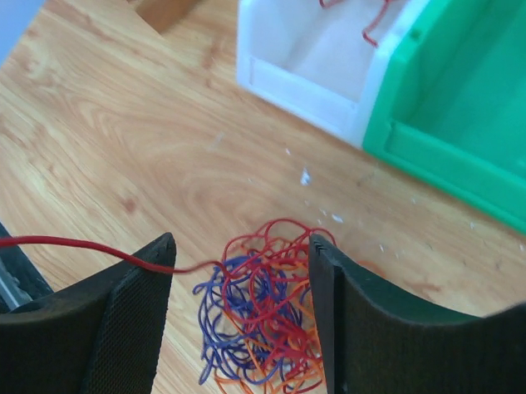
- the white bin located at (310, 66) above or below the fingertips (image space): above
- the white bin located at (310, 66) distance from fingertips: 8.5in
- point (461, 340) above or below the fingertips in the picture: below
